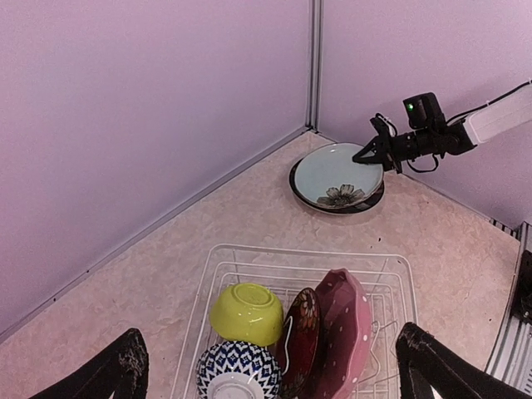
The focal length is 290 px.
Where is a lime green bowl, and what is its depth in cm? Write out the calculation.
Location: (246, 313)
Edges: (212, 306), (283, 319)
Span in the image = sqrt((283 - 212)**2 + (319 - 306)**2) = 72 px
Real span ~ 9.9 cm
Distance = focal length * real span / span in the image = 290 * 9.9 / 72 = 39.9 cm
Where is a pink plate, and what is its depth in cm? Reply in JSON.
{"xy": [344, 303], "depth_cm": 30.7}
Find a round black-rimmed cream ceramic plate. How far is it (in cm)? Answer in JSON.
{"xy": [329, 180], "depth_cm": 64.2}
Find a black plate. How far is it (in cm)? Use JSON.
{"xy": [371, 201], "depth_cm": 60.0}
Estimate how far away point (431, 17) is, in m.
0.516
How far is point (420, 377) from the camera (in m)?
0.077
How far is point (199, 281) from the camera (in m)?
0.527
